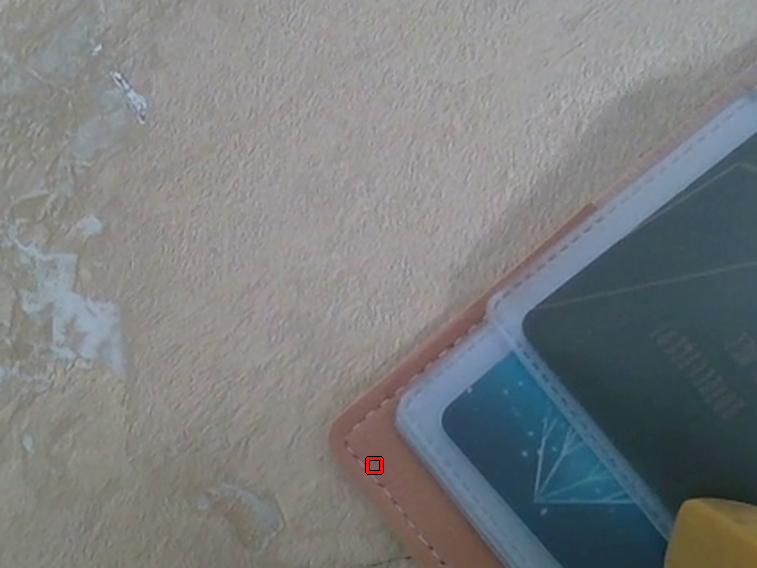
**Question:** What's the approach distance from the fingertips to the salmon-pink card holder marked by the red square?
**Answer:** approx. 19 mm

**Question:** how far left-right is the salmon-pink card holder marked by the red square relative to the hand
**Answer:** right by 9 mm

